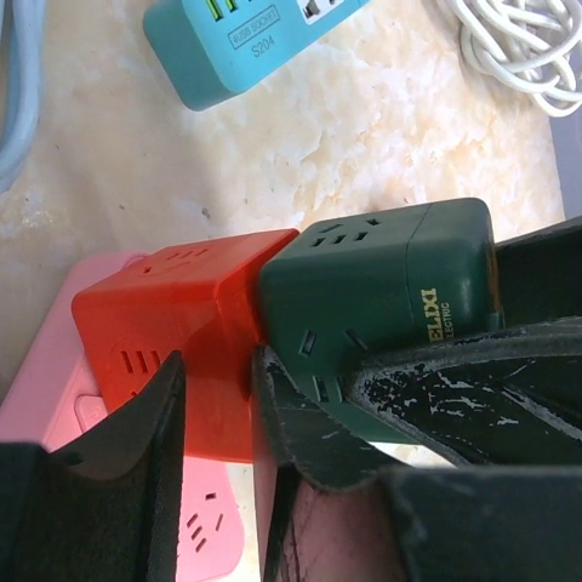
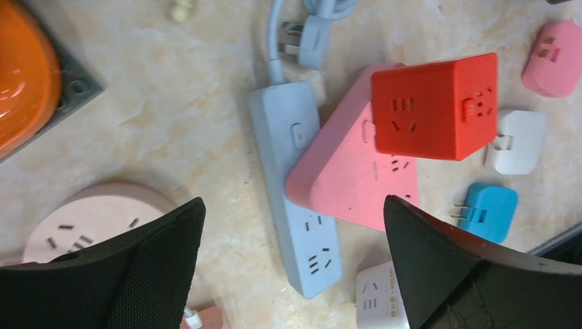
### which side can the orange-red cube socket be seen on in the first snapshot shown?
left

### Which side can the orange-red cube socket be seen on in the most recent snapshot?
right

